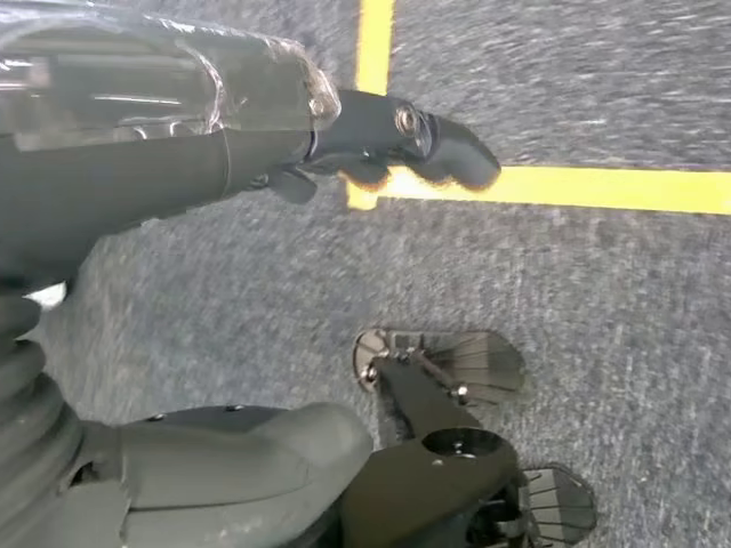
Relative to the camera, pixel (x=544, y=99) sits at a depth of 47.2 centimetres.
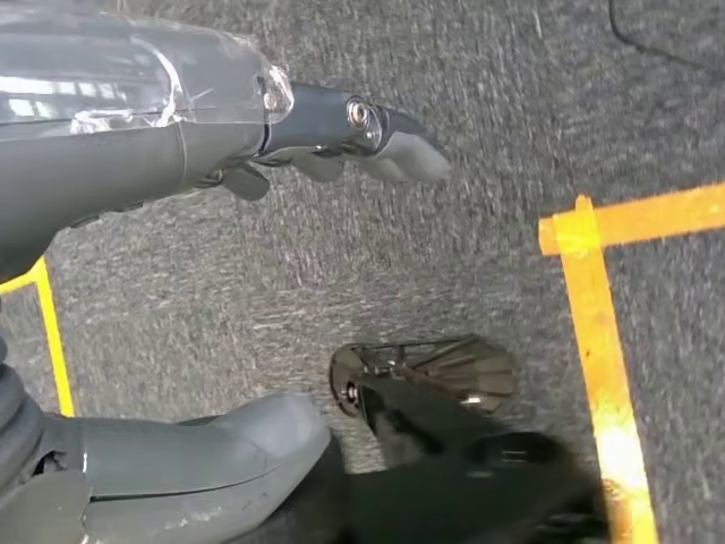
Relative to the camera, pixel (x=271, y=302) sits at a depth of 62.8 centimetres.
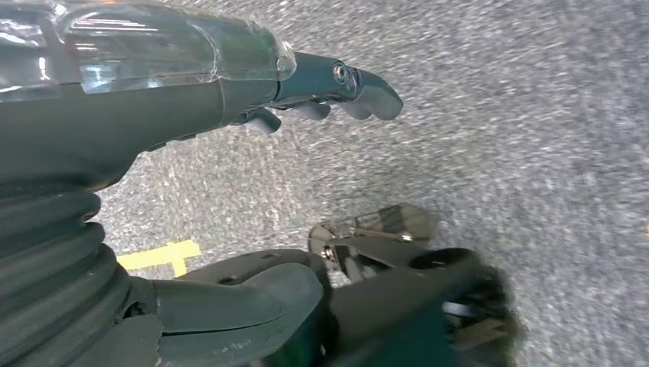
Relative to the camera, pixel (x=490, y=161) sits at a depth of 50.2 centimetres.
